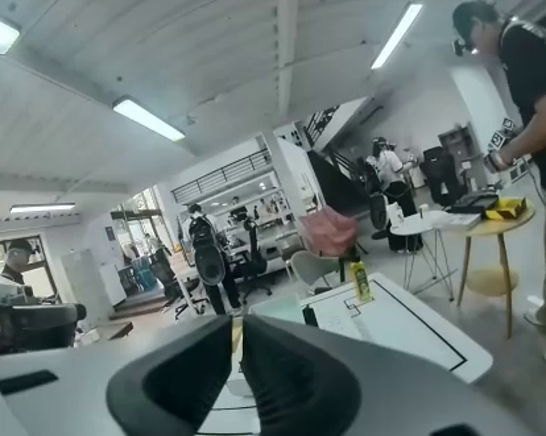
closer one? the spot at (317, 227) / the spot at (203, 156)
Answer: The spot at (317, 227)
closer one? the spot at (172, 138) / the spot at (108, 108)
Answer: The spot at (108, 108)
closer one? the spot at (135, 167) / the spot at (248, 302)
Answer: The spot at (248, 302)
How far off is the spot at (319, 107) from whoever took this picture? Say it as you would aloud.
Answer: Three hundred seventy-five centimetres
